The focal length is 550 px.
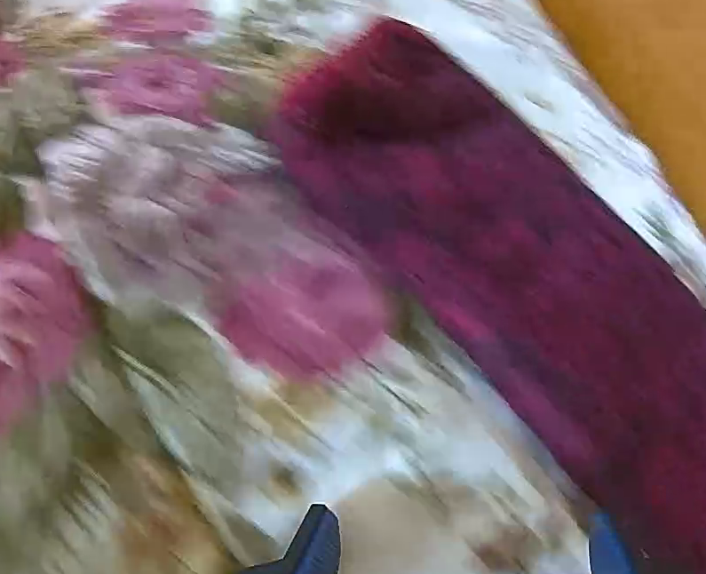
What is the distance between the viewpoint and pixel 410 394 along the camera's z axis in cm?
16.7

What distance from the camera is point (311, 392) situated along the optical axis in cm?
15.2

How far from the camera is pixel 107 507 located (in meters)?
0.108

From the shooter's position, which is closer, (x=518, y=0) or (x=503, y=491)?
(x=503, y=491)

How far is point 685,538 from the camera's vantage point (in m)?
0.172

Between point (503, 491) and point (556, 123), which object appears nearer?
point (503, 491)

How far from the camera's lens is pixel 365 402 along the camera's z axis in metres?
0.158

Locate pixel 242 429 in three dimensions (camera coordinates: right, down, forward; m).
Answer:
(-0.029, 0.035, 0.137)

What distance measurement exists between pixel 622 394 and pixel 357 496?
114 millimetres

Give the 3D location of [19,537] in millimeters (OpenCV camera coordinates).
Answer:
(-76, 48, 95)

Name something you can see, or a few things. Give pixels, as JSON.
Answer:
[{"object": "floral bedspread", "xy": [23, 287]}]

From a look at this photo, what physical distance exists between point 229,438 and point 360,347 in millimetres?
51

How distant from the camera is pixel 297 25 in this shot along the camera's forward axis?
23.2 centimetres

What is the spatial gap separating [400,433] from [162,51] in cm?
16.4

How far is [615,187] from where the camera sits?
11.54 inches

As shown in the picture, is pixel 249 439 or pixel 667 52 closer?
pixel 249 439

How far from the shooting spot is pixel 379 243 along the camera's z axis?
0.616 ft
